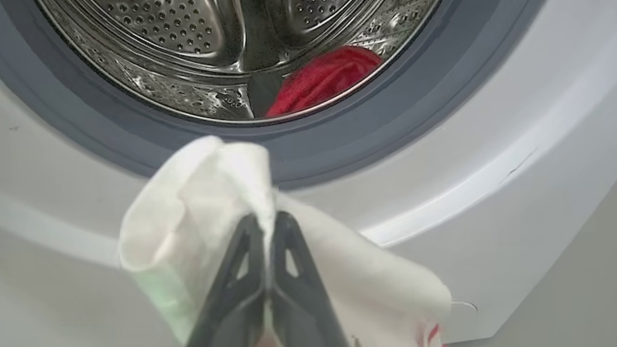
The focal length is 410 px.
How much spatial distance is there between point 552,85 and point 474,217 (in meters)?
0.118

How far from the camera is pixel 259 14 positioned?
0.616 meters

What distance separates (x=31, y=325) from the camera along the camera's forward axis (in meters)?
0.340

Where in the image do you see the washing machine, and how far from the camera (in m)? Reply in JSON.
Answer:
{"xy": [577, 105], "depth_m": 0.306}

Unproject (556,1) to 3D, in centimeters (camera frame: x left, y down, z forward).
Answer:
(-15.3, -10.7, 26.9)

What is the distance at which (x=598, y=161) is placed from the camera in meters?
0.344

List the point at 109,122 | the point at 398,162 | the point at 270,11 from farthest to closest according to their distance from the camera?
the point at 270,11 → the point at 398,162 → the point at 109,122

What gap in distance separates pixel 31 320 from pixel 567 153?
0.468 metres

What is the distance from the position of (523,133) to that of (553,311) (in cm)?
42.3

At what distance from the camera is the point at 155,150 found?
0.275 m

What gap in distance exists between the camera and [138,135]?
27.0 cm

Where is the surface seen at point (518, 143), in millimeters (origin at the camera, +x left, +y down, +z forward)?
(-160, -23, 328)

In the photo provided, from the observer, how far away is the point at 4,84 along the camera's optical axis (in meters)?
0.227

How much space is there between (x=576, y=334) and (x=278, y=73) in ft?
1.902

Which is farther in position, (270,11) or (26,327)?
(270,11)

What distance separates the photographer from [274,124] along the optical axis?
1.204 feet

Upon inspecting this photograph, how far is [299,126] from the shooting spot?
1.167 feet

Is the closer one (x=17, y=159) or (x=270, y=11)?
(x=17, y=159)
